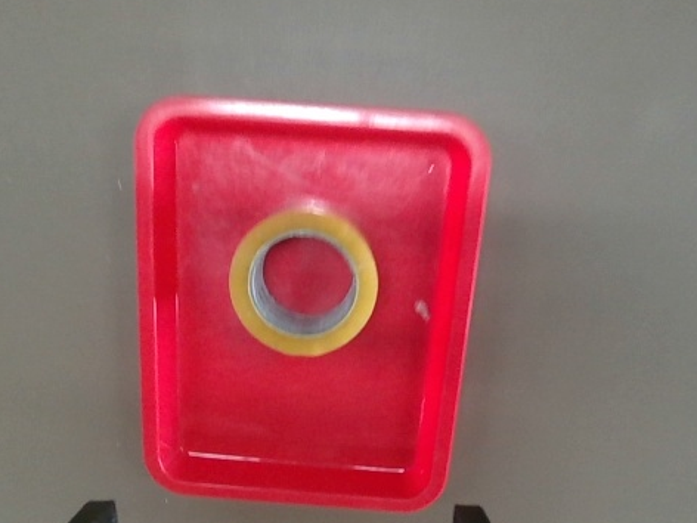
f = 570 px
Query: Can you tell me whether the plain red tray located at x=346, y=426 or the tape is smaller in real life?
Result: tape
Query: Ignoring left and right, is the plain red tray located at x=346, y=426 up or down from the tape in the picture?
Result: down
